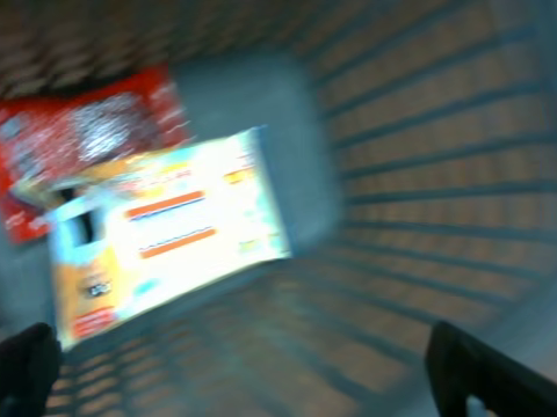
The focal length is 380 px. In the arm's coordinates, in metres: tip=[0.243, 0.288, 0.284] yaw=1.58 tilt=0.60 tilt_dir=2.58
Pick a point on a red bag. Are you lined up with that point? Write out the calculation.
Red bag: at (37, 138)
Going straight down, the gripper lands at: (142, 257)
Gap right in the picture ≈ -0.083 m
Gap up in the picture ≈ 0.096 m
Picture right, in the arm's axes = (cos(yaw), sin(yaw)) = (cos(1.58), sin(1.58)) = (-0.009, 1.000)
Picture up, in the arm's axes = (-sin(yaw), cos(yaw)) = (-1.000, -0.009)
Move = gap right * picture right + gap up * picture up = -0.083 * (-0.009, 1.000) + 0.096 * (-1.000, -0.009) = (-0.095, -0.084) m
Goal = tip + move = (0.243, 0.288) + (-0.095, -0.084) = (0.148, 0.204) m
Distance to move = sqrt((-0.095)^2 + (-0.084)^2) = 0.127 m
Lined up (within 0.02 m)? 0.127 >= 0.02, so no
